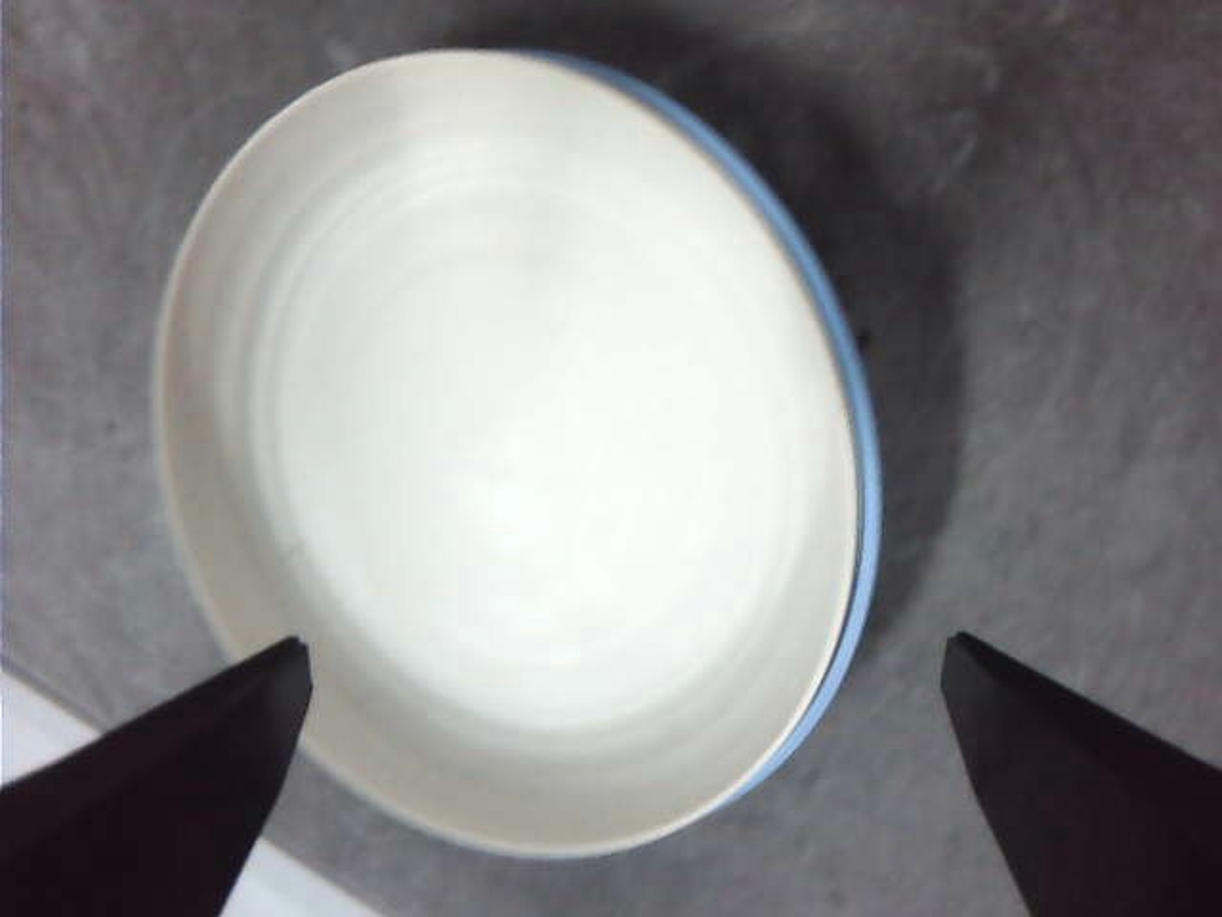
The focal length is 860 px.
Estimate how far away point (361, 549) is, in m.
0.28
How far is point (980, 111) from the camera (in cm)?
17.5
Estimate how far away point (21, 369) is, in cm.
36.7
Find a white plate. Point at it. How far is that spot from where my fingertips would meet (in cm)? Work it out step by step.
Where the fingertips would meet: at (633, 662), depth ≈ 12.3 cm
White plate: at (506, 440), depth ≈ 25.0 cm
Ahead = object depth - fingertip depth = 25.0 - 12.3 = 12.7 cm
Right of the fingertips ≈ -3.6 cm
Down from the fingertips ≈ -3.4 cm
Total distance = √(ahead² + right² + down²) = √(12.7² + (-3.6)² + (-3.4)²) = 13.6 cm
